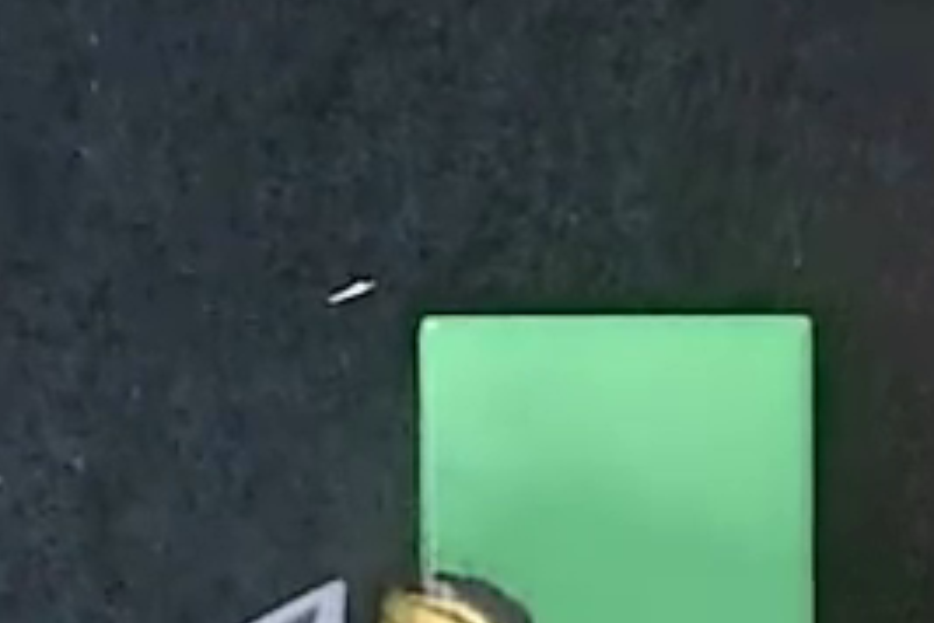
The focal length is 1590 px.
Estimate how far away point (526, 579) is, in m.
0.141
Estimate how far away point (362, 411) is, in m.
0.151
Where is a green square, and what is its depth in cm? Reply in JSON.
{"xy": [620, 498], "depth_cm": 14.1}
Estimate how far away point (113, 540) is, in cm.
15.1
